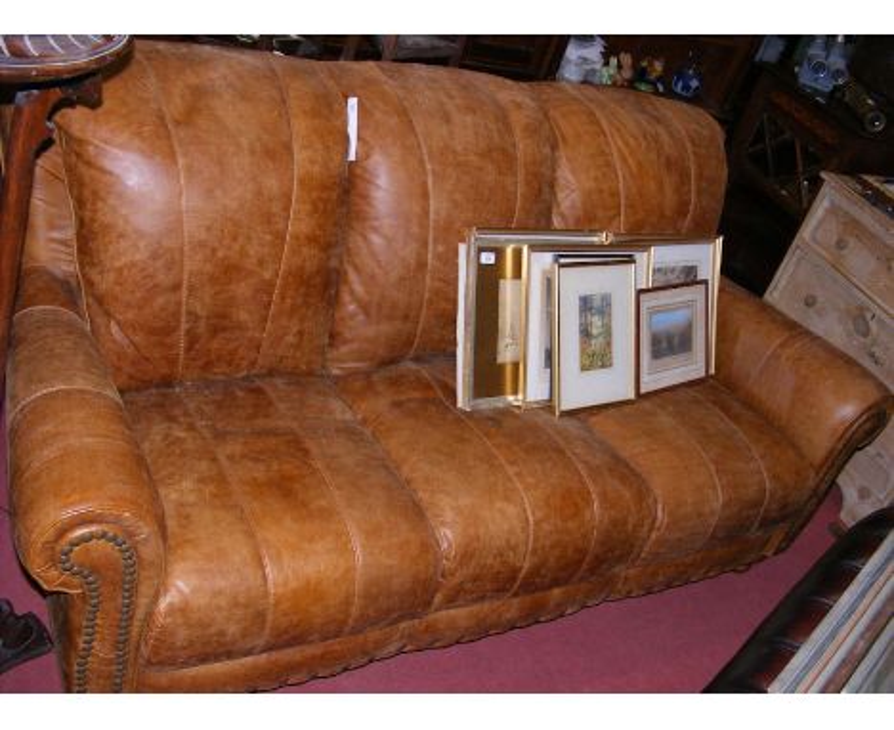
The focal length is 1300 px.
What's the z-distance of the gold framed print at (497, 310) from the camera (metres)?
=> Roughly 3.34m
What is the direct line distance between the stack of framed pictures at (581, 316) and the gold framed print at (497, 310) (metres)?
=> Roughly 0.23m
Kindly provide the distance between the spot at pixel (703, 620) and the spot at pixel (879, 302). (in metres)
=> Roughly 1.17m
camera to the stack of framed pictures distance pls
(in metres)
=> Roughly 3.41m
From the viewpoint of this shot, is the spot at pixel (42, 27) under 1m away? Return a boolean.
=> False
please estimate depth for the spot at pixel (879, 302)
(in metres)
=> Roughly 4.02m
